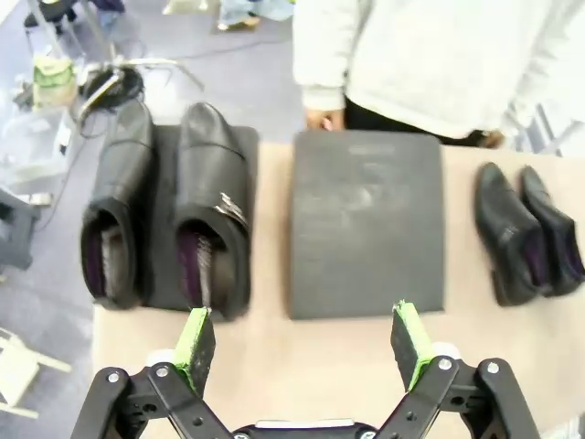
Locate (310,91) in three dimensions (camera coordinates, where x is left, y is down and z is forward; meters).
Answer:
(-0.034, -0.240, 0.575)

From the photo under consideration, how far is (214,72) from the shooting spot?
65.99 inches

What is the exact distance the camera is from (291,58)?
1.735 m

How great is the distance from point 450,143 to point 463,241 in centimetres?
24.5

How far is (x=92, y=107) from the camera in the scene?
150.2cm

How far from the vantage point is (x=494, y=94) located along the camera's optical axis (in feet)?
1.612

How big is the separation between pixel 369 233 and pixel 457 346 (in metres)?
0.245

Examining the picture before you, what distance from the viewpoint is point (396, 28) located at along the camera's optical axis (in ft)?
1.436

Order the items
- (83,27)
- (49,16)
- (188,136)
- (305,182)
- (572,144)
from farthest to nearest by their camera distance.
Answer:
(83,27), (49,16), (572,144), (305,182), (188,136)

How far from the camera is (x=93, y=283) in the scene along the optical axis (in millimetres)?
328

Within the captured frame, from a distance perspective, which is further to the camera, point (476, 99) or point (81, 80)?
point (81, 80)

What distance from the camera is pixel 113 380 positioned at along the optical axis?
0.084 m

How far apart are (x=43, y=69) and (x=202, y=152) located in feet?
4.937

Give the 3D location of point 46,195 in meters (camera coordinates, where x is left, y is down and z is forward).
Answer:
(1.258, -0.136, 1.359)

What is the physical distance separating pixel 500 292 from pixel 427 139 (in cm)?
29.4

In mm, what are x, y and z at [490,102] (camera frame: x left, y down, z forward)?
(-369, -221, 510)

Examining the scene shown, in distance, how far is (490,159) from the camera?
565 millimetres

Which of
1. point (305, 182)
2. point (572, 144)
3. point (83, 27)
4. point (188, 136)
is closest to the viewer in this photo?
point (188, 136)

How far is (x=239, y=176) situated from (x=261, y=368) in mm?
266

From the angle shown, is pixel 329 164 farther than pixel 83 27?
No

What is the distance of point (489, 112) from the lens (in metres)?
0.531

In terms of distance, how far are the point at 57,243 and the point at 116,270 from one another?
52.53 inches

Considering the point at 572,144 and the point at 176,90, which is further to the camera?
the point at 176,90
